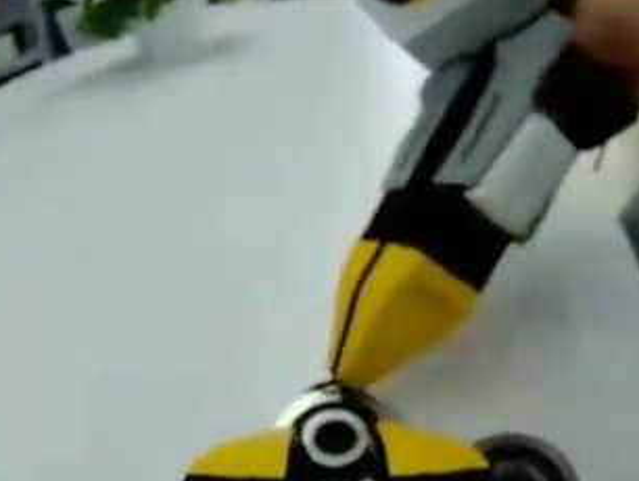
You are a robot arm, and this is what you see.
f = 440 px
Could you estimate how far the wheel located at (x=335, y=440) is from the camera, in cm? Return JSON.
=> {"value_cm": 12.3}
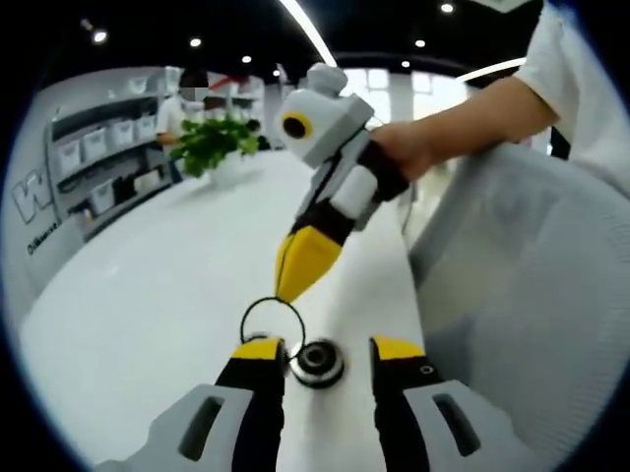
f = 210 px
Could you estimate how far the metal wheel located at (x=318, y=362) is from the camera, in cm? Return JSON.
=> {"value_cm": 14.3}
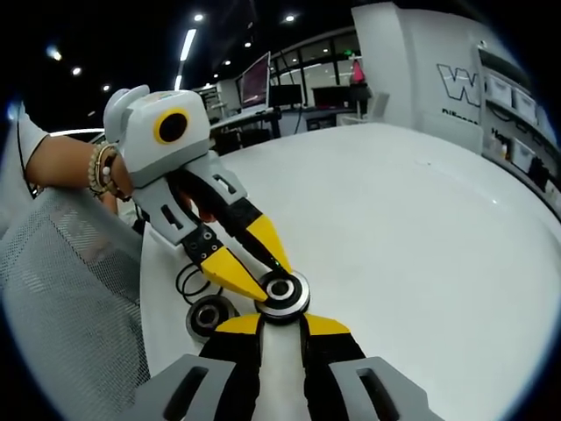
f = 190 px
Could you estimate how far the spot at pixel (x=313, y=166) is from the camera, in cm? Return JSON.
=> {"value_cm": 35.5}
